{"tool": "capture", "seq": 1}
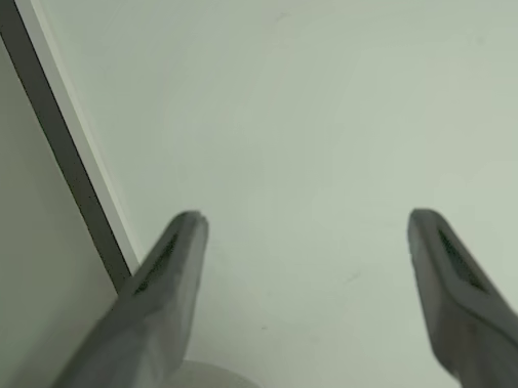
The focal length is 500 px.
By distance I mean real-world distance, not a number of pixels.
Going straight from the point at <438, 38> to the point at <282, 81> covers 20.1 cm.
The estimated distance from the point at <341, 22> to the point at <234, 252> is 41.6 cm.
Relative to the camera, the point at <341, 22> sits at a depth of 59.6 cm.
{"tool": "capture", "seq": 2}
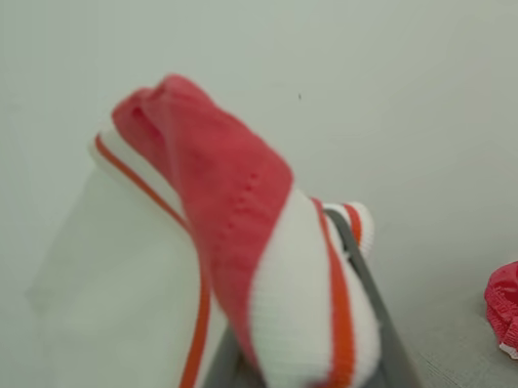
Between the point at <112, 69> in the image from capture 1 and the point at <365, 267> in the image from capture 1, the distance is 48.6 cm.
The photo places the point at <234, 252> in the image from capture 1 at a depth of 84.0 cm.
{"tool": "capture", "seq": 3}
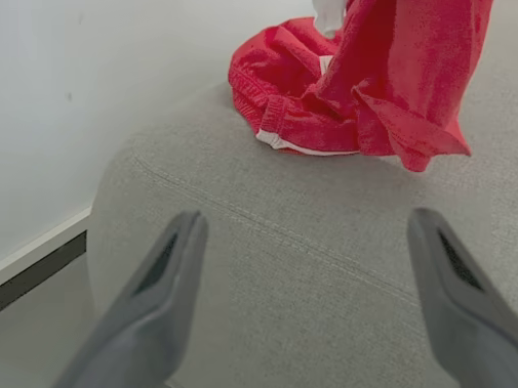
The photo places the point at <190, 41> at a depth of 82.8 cm.
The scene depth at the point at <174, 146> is 44.6 cm.
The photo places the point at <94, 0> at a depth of 63.7 cm.
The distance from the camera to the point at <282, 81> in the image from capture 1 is 65.2 cm.
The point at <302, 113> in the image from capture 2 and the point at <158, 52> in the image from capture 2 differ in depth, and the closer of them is the point at <158, 52> in the image from capture 2.
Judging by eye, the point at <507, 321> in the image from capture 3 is 7.4 cm from the camera.
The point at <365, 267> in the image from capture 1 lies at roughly 80.9 cm from the camera.
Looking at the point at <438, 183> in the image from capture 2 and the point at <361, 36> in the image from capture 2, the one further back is the point at <438, 183> in the image from capture 2.
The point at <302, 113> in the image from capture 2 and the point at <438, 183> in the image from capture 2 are 33.1 cm apart.
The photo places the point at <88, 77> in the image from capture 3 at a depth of 67.7 cm.
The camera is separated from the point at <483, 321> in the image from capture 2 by 64.0 cm.
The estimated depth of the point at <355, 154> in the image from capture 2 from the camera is 78.5 cm.
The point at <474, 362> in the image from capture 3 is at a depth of 7.4 cm.
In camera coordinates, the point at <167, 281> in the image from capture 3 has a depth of 9.0 cm.
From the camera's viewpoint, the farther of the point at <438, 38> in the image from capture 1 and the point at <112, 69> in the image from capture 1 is the point at <112, 69> in the image from capture 1.
